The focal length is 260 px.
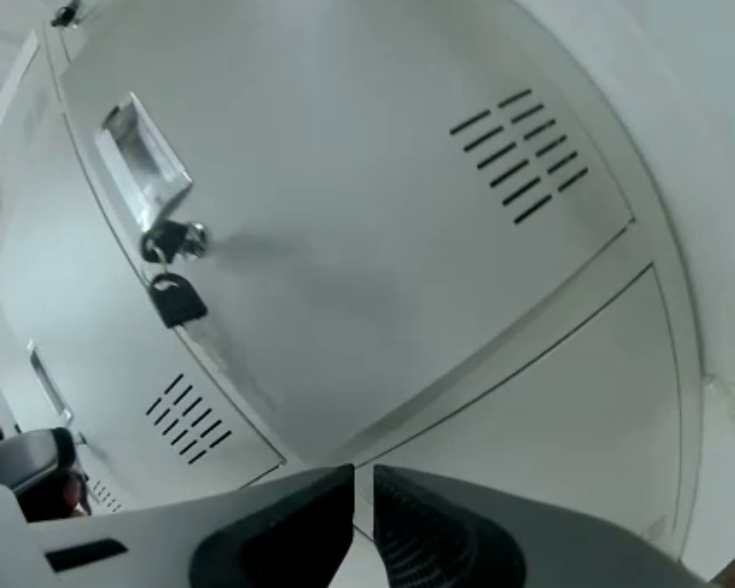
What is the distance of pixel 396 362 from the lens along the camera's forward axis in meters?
0.130

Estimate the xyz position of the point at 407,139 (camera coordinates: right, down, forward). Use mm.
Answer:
(20, -78, 126)

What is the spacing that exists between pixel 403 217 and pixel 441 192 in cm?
2.3

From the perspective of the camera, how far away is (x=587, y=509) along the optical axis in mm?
145

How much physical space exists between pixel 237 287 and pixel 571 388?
0.214 meters

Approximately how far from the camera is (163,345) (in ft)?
0.528

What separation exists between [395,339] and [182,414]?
175 mm

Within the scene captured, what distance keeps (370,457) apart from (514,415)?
100 mm

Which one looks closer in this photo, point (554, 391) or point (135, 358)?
point (554, 391)

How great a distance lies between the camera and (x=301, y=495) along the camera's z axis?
0.067 m

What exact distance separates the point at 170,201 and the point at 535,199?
0.198 metres

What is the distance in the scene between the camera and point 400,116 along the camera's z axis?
0.125 meters

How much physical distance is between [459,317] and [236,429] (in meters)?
0.170

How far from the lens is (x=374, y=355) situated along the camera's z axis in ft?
0.427

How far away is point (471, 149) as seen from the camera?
12.5 cm

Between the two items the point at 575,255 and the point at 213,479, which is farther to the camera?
the point at 213,479

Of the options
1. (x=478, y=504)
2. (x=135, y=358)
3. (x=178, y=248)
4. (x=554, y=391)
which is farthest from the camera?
(x=135, y=358)

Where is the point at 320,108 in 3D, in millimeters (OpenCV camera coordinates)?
(-24, -98, 126)

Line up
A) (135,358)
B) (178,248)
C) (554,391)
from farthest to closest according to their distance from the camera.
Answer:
(135,358)
(554,391)
(178,248)

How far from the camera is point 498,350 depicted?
0.137 meters

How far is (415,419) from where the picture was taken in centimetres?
14.8

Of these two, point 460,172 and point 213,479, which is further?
point 213,479

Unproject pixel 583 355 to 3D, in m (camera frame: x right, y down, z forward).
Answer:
(0.140, 0.034, 0.138)
